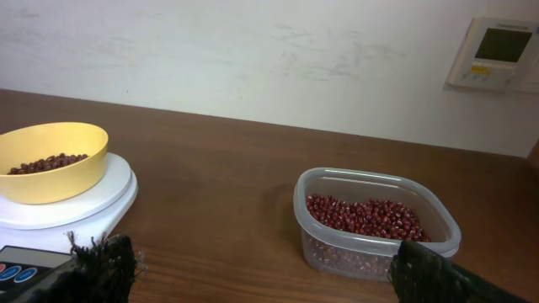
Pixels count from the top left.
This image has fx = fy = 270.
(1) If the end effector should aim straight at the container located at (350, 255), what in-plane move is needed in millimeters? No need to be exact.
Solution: 79 mm right and 128 mm down.
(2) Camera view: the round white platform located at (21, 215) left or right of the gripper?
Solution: Left.
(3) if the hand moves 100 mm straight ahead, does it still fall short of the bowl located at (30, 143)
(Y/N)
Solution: Y.
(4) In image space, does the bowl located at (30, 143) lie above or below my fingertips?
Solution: Above.
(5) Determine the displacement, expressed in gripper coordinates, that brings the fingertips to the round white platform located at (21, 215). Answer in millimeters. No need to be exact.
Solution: 247 mm left, 101 mm down and 146 mm forward.
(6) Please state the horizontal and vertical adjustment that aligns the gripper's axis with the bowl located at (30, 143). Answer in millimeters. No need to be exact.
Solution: 289 mm left and 57 mm down.
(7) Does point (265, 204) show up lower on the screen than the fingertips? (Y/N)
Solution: N.
